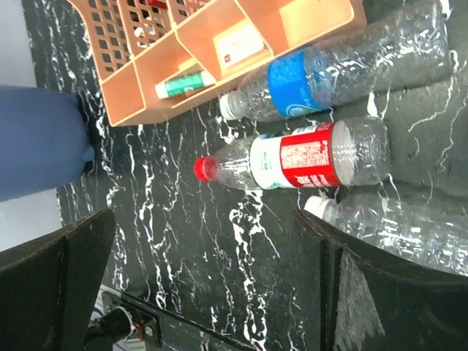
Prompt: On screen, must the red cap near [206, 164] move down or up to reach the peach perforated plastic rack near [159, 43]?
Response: up

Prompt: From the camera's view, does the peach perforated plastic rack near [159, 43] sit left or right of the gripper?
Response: left

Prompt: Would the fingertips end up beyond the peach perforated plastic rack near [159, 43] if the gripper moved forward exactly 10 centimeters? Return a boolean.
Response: false

